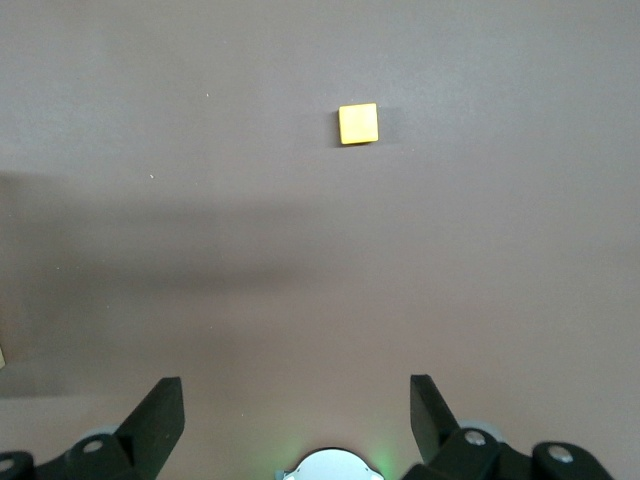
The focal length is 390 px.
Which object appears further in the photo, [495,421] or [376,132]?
[495,421]

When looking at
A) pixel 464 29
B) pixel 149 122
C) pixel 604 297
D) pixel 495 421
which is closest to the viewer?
pixel 464 29

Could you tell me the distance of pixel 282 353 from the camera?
66.4 cm

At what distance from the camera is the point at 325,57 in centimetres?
54.7

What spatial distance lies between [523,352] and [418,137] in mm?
404

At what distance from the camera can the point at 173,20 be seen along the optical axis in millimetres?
540

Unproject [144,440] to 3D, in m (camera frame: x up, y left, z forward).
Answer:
(-0.061, 0.055, 0.117)

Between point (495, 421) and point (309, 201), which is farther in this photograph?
point (495, 421)

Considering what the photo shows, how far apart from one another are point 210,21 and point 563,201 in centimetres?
58.4

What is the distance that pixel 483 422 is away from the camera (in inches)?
27.07

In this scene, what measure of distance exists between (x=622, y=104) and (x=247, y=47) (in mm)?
544

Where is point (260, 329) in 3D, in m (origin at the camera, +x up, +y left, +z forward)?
(-0.148, 0.105, 0.653)

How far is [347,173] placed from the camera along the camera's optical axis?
58.7 cm

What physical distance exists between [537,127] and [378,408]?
526mm

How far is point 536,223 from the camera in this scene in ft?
1.96

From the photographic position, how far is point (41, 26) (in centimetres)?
54.6

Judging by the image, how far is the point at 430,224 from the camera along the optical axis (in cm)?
60.2

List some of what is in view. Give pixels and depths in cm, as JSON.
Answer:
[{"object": "block", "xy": [358, 124], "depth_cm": 53.4}]
